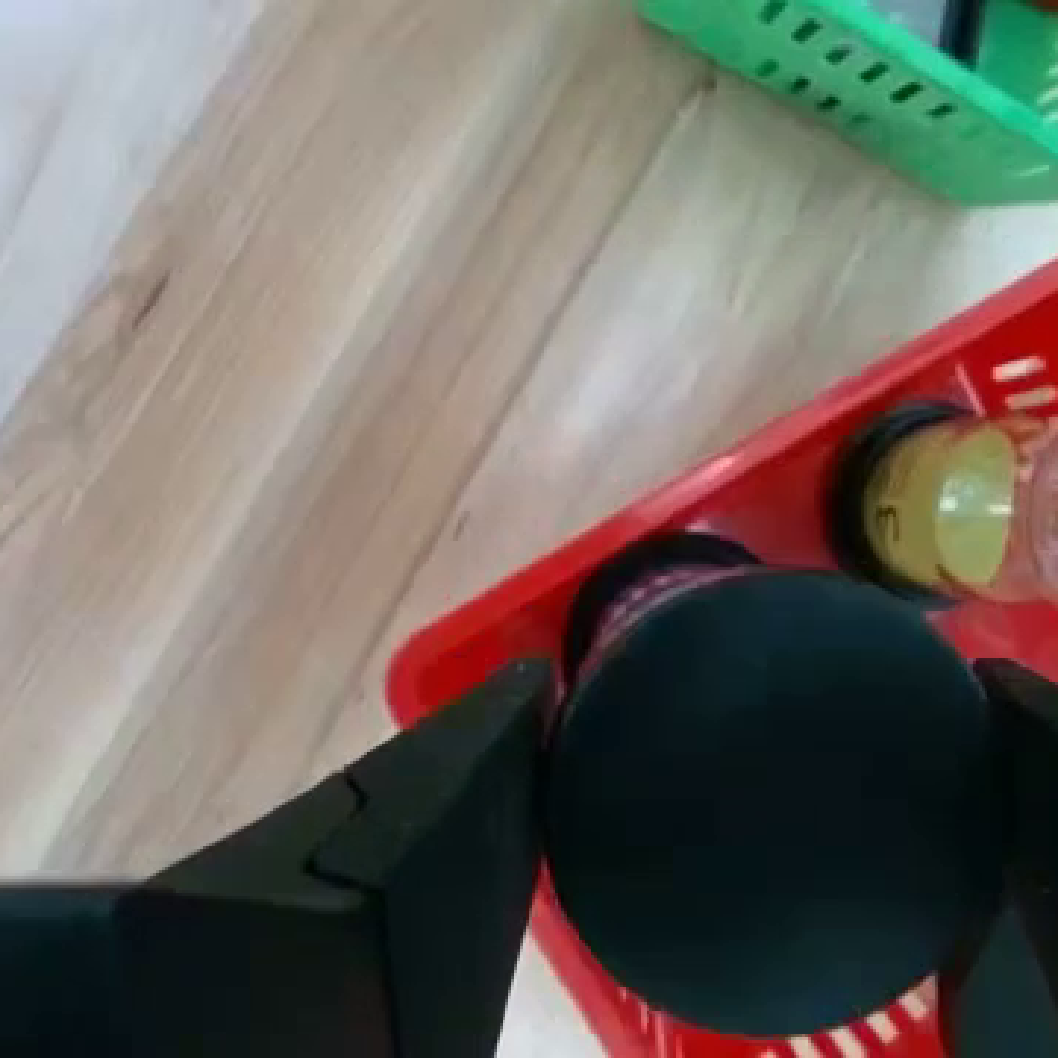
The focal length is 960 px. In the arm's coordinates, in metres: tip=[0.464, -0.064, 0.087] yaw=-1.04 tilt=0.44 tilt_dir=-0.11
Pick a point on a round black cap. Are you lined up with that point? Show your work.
Round black cap: pixel (762, 762)
Spot straight below the gripper: (766, 696)
Offset right in the image ≈ -0.007 m
Offset up in the image ≈ -0.003 m
Image right, in the arm's axes = (cos(yaw), sin(yaw)) = (cos(-1.04), sin(-1.04)) = (0.506, -0.862)
Image up, in the arm's axes = (-sin(yaw), cos(yaw)) = (0.862, 0.506)
Move = offset right * image right + offset up * image up = -0.007 * (0.506, -0.862) + (-0.003) * (0.862, 0.506) = (-0.006, 0.005) m
Target = tip + move = (0.464, -0.064) + (-0.006, 0.005) = (0.458, -0.059) m
Distance to move = sqrt((-0.006)^2 + 0.005^2) = 0.008 m
Lined up (within 0.02 m)? 0.008 < 0.02, so yes
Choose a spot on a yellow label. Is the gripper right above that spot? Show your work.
Yellow label: pixel (968, 501)
Spot straight below the gripper: (766, 696)
Offset right in the image ≈ 0.053 m
Offset up in the image ≈ 0.023 m
Image right, in the arm's axes = (cos(yaw), sin(yaw)) = (cos(-1.04), sin(-1.04)) = (0.506, -0.862)
Image up, in the arm's axes = (-sin(yaw), cos(yaw)) = (0.862, 0.506)
Move = offset right * image right + offset up * image up = 0.053 * (0.506, -0.862) + 0.023 * (0.862, 0.506) = (0.047, -0.034) m
Target = tip + move = (0.464, -0.064) + (0.047, -0.034) = (0.511, -0.098) m
Distance to move = sqrt(0.047^2 + (-0.034)^2) = 0.058 m
Lined up (within 0.02 m)? 0.058 >= 0.02, so no
